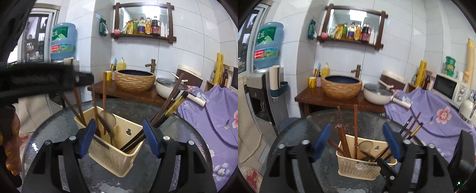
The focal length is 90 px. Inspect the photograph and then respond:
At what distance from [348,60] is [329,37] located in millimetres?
359

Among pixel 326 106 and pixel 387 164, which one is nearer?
pixel 387 164

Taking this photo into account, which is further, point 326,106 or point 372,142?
point 326,106

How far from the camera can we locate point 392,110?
756 mm

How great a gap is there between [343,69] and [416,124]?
962 millimetres

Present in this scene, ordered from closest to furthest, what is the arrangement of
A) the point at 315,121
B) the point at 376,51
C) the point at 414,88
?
the point at 315,121
the point at 376,51
the point at 414,88

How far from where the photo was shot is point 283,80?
0.635 meters

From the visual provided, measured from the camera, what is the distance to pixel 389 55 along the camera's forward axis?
99.3cm

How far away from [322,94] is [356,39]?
67.8 cm

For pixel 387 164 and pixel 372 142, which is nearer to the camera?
pixel 387 164

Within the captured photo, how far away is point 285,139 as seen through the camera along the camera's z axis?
29.5 cm

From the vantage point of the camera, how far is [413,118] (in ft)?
2.191

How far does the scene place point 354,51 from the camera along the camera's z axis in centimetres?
95.7

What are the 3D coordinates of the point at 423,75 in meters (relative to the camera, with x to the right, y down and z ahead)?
(0.860, -0.321, 0.912)

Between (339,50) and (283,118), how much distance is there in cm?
97.4

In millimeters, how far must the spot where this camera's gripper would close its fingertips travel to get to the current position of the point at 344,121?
408

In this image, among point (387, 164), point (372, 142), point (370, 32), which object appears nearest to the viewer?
point (387, 164)

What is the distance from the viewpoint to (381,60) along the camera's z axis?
3.350ft

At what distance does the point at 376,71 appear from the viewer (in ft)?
3.531

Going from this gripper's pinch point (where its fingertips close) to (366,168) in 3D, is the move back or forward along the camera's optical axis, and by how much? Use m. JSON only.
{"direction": "forward", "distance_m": 0.047}

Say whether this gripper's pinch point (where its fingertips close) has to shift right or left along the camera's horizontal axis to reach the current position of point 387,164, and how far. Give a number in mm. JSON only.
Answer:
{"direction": "right", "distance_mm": 51}

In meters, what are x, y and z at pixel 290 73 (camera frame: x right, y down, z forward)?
(-0.584, -0.236, 0.621)

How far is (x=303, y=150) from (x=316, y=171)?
0.910ft

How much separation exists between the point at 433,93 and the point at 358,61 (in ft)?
3.088

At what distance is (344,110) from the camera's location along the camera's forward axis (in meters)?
0.632

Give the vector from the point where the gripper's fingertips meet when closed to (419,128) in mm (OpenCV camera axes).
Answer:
(145, 30, 36)

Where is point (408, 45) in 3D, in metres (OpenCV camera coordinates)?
(0.694, -0.739, 0.926)
